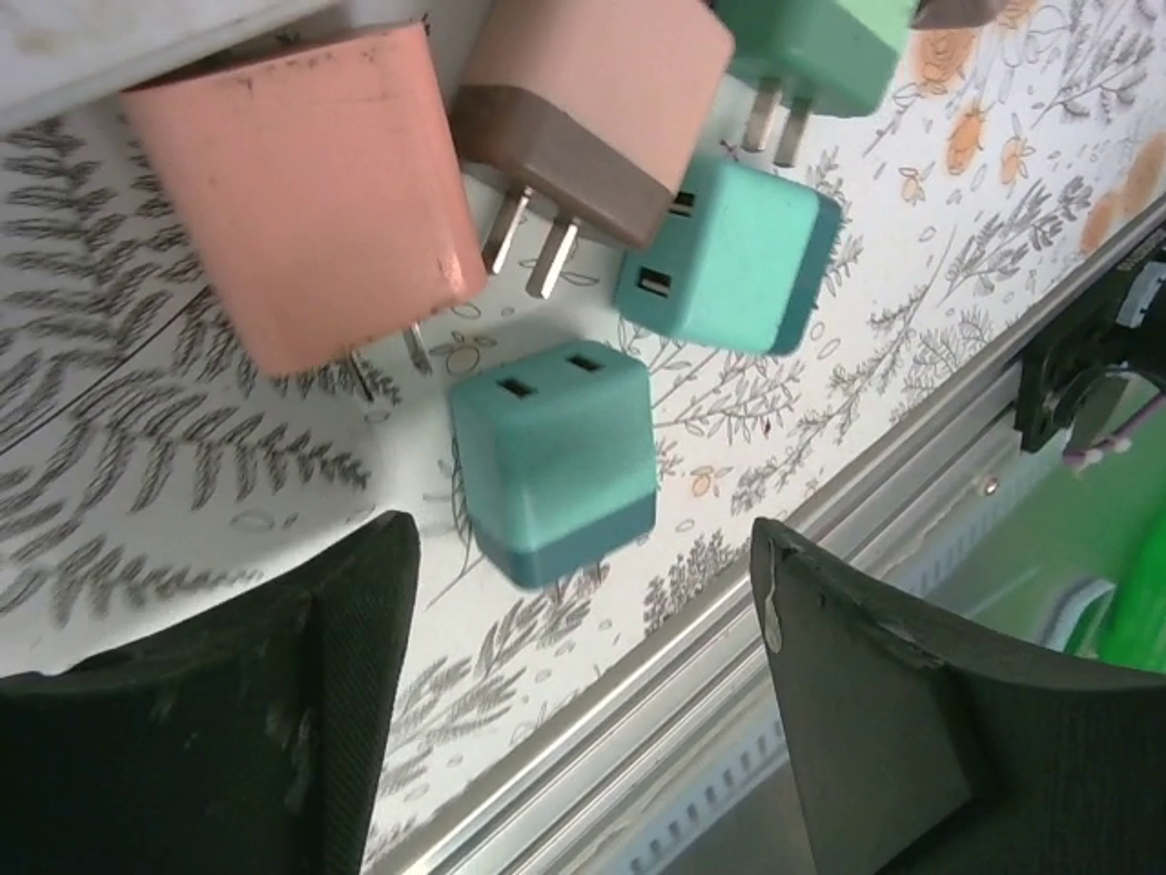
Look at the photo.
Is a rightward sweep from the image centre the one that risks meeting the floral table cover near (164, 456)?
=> no
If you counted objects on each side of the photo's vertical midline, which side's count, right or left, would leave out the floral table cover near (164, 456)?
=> right
